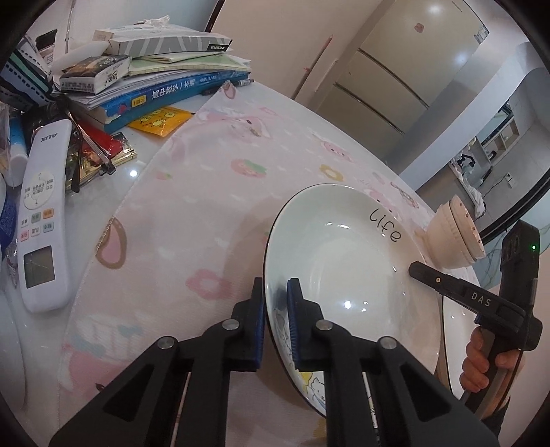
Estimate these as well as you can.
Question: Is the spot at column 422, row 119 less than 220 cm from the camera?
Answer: Yes.

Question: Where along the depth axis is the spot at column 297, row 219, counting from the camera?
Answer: 14.8 cm.

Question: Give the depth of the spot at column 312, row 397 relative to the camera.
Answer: 7.7 cm.

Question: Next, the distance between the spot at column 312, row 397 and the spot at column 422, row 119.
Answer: 174.0 cm.

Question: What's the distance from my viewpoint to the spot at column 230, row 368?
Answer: 6.4 cm.

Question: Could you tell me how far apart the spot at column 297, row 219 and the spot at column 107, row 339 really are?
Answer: 14.2 cm.

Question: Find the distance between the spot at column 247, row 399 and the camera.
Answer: 8.9 cm.

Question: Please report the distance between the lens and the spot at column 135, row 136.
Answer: 14.2 cm.

